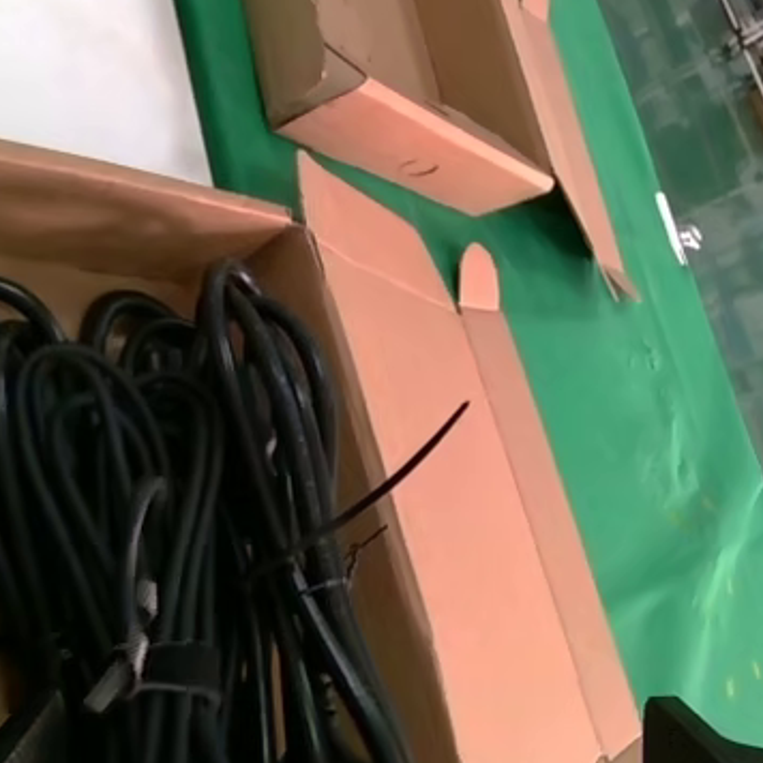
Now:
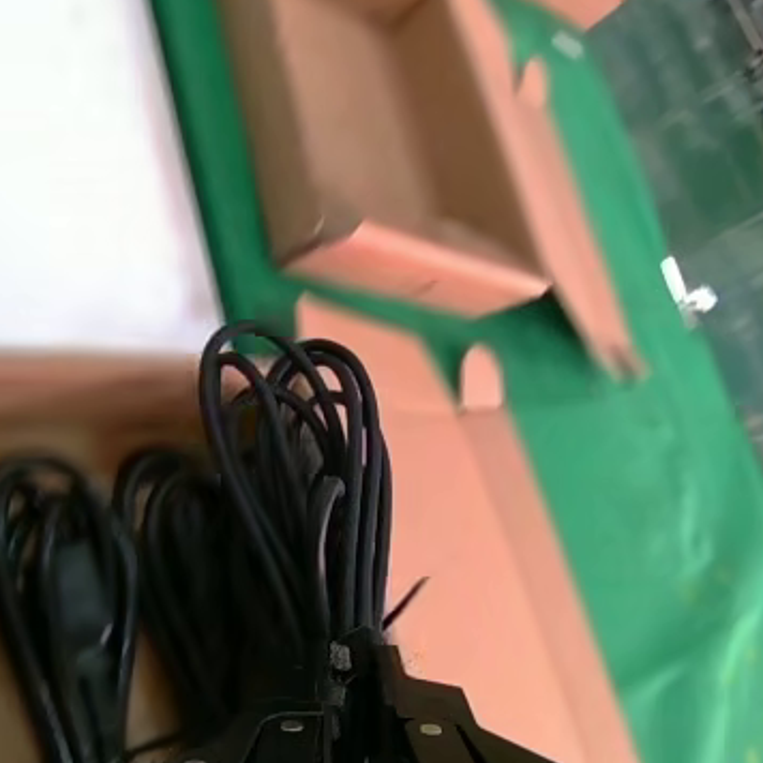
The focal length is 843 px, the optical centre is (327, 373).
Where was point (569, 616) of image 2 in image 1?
[562, 526]
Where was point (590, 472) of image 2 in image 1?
[583, 389]
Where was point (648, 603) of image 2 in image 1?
[636, 525]
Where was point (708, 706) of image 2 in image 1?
[691, 633]
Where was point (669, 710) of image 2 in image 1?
[656, 632]
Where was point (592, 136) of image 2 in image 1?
[589, 62]
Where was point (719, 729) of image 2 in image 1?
[701, 656]
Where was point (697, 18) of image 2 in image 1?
out of view
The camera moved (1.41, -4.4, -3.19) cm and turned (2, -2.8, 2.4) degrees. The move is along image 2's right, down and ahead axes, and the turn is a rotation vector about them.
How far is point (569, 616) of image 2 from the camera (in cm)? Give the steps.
Match in image 1: (562, 526)
Lens distortion: small
Corrected for the turn = (562, 526) rotated by (-2, 2.8, -2.4) degrees = (616, 548)
Parallax in y = 548 − 616 = -68 px
Pixels from centre = 548 − 373 = 175 px
Depth = (focal length × move down − pixels from centre × move ahead) ÷ parallax = (843 × (-4.4) − 175 × (-3.19)) ÷ (-68) = (-3709.2 − (-558.25)) ÷ (-68) = -3150.95 ÷ (-68) = 46.3 cm
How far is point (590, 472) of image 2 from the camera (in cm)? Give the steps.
Match in image 1: (583, 389)
Lens distortion: small
Corrected for the turn = (583, 389) rotated by (-2, 2.8, -2.4) degrees = (630, 407)
Parallax in y = 407 − 472 = -65 px
Pixels from centre = 407 − 373 = 34 px
Depth = (focal length × move down − pixels from centre × move ahead) ÷ parallax = (843 × (-4.4) − 34 × (-3.19)) ÷ (-65) = (-3709.2 − (-108.46)) ÷ (-65) = -3600.74 ÷ (-65) = 55.4 cm
